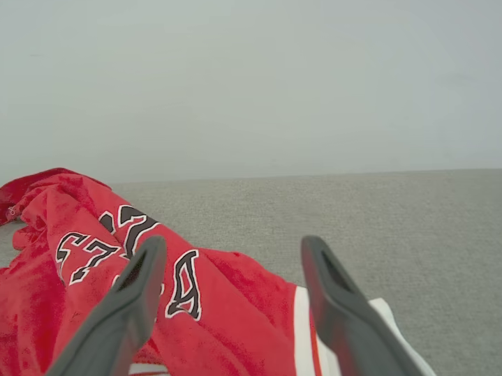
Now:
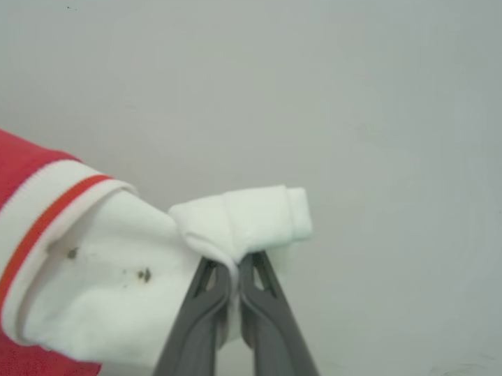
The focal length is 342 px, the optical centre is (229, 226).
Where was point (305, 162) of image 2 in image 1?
out of view
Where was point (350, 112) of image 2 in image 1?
out of view
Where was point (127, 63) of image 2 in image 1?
out of view
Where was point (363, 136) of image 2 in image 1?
out of view
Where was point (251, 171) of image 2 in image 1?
out of view
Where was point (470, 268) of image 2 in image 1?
out of view
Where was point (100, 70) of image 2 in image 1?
out of view
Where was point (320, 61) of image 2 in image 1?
out of view
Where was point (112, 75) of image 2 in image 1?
out of view
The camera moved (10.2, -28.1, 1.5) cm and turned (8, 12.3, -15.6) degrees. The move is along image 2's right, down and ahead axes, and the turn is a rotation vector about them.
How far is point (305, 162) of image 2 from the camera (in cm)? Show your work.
Same point in image 1: out of view, so can't triangulate
Estimated depth: about 42.0 cm
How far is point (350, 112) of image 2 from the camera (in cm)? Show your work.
Same point in image 1: out of view, so can't triangulate
Estimated depth: about 38.7 cm
